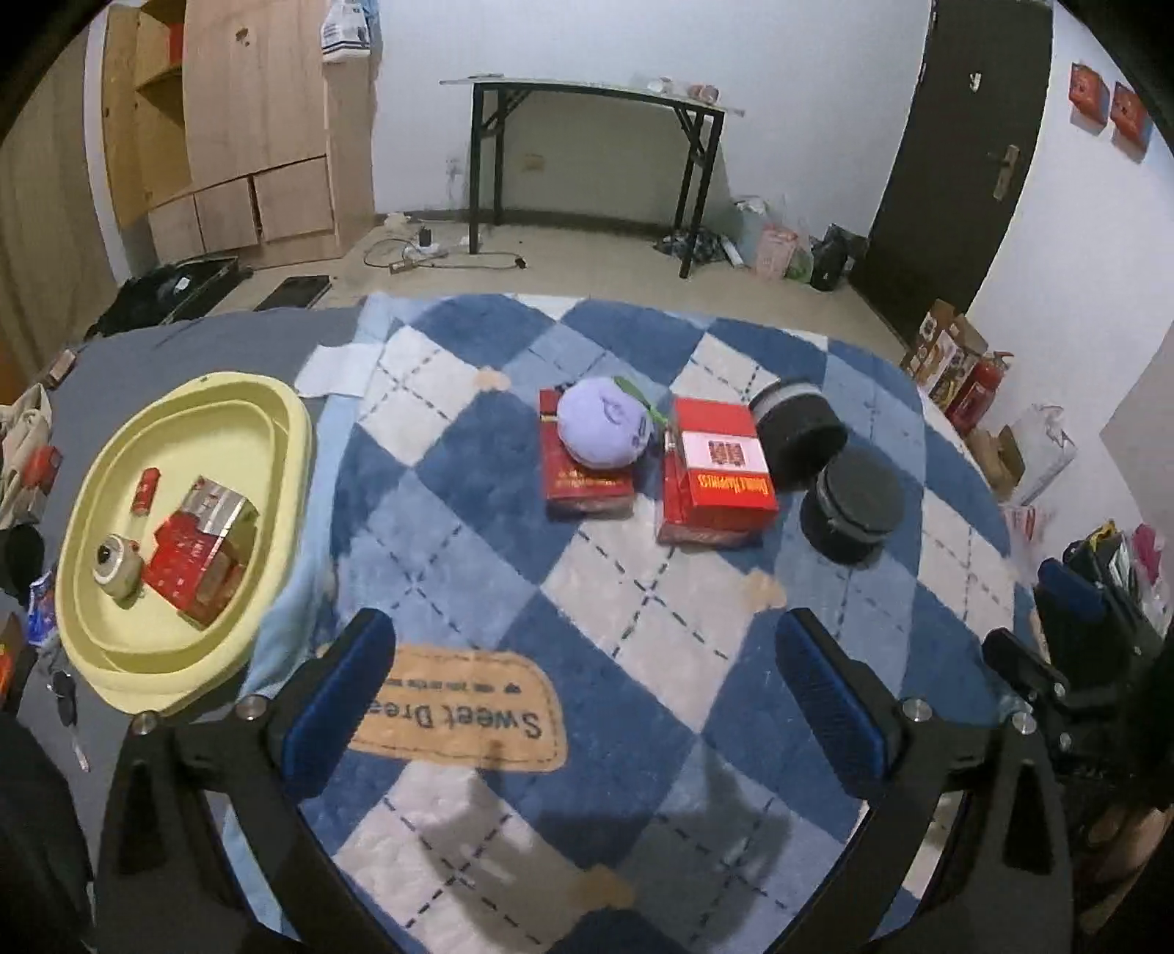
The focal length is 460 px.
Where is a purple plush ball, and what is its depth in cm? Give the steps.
Position in the image: (605, 432)
Opposite edges: (556, 423), (654, 423)
Size in pixels = 654 - 556 = 98 px
Real size ≈ 6.1 cm
Depth = focal length × real size / size in pixels = 460 × 6.1 / 98 = 28.6 cm
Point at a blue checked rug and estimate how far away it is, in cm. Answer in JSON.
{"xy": [587, 587], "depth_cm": 26.0}
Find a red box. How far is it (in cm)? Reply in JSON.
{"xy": [202, 558], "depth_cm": 19.5}
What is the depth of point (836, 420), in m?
0.277
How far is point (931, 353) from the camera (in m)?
1.073
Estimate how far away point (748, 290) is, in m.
1.648
